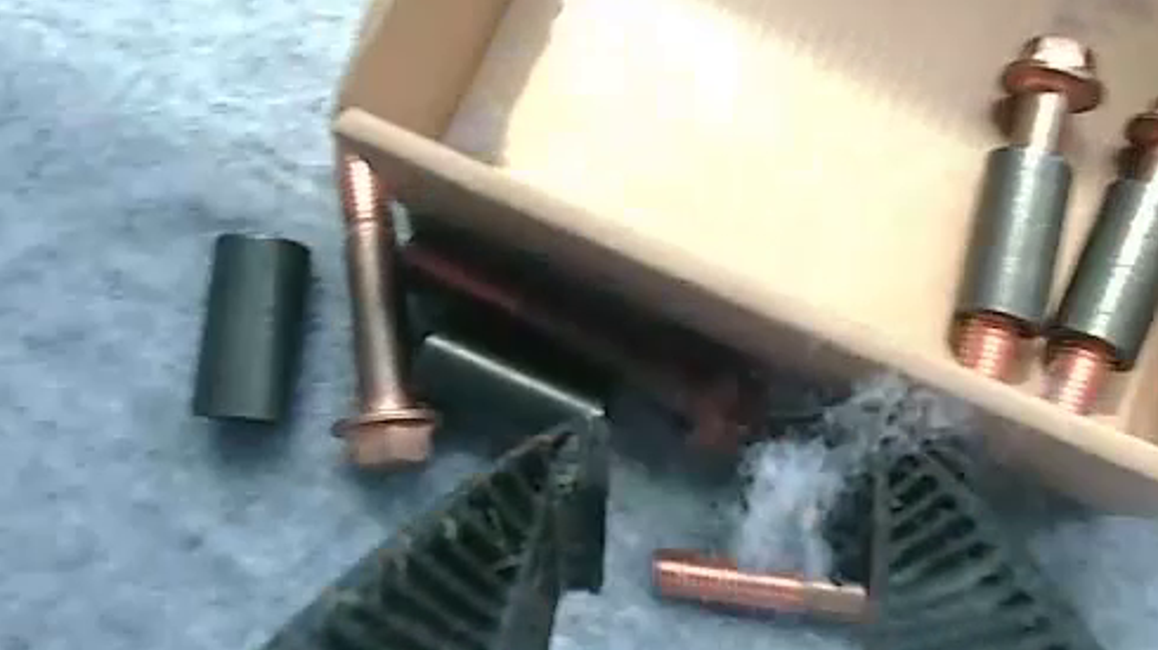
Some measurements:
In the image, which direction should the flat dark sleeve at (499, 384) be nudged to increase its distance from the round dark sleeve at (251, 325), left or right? right
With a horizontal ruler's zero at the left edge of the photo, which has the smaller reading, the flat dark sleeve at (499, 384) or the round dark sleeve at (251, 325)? the round dark sleeve
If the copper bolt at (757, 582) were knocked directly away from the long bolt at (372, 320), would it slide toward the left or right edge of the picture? right
